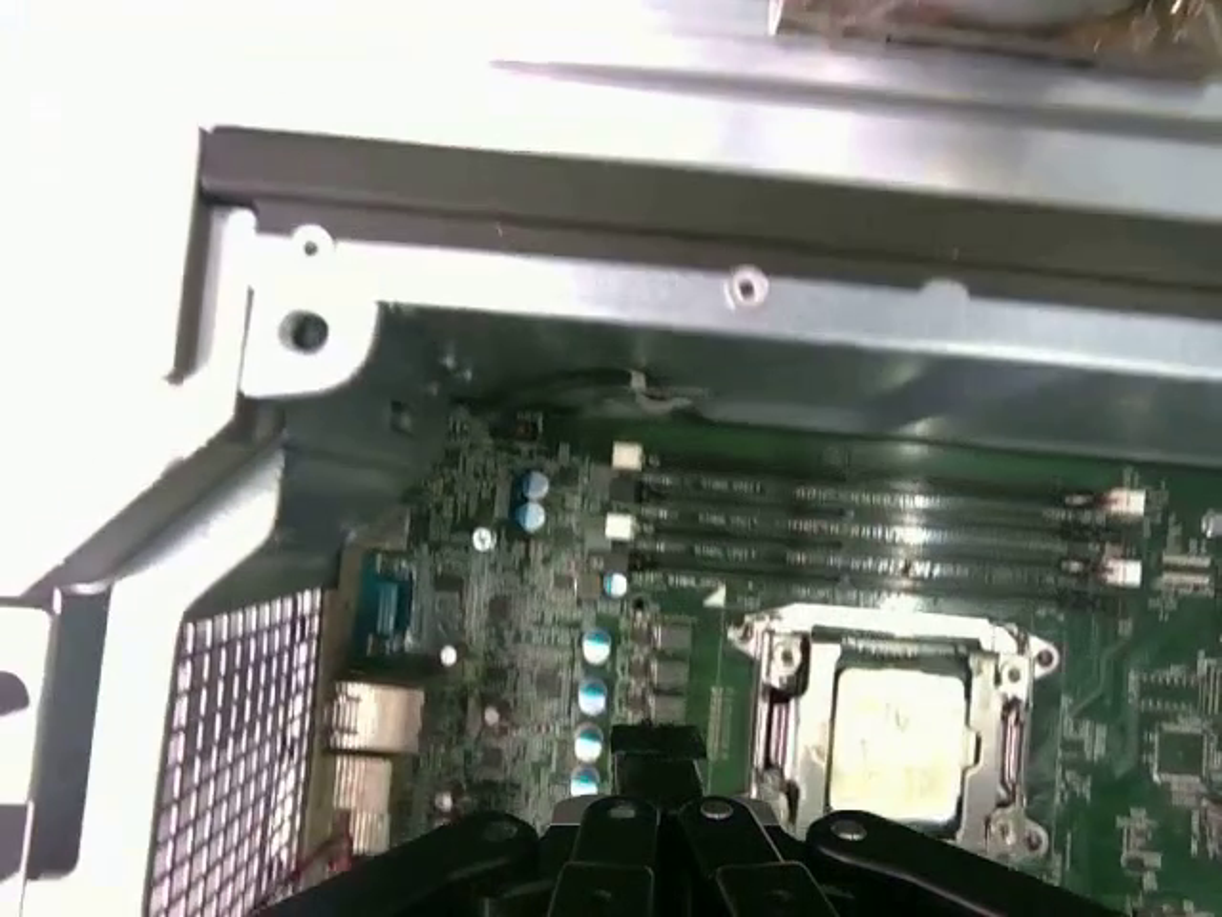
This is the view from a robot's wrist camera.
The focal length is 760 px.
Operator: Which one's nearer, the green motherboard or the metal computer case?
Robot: The metal computer case
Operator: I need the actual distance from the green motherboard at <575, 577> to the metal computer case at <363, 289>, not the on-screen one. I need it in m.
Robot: 0.159 m
